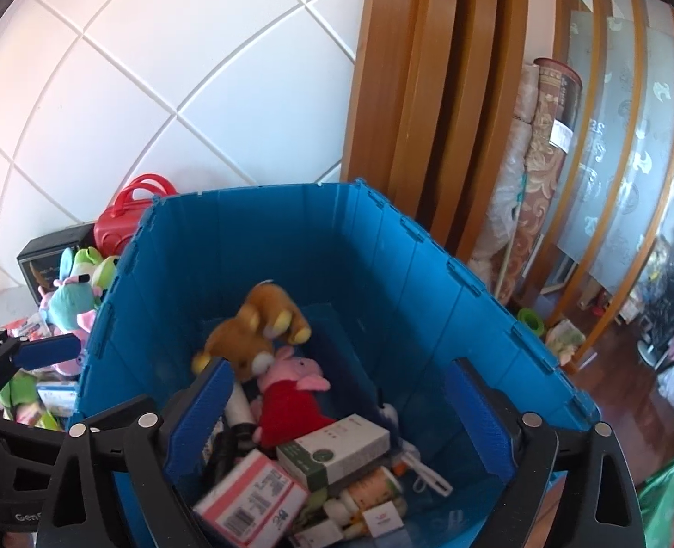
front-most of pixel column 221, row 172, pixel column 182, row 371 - Pixel column 182, row 371
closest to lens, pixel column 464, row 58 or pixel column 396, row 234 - Pixel column 396, row 234
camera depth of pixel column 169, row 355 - 322 mm
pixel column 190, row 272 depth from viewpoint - 501 mm
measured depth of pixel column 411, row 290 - 384 mm
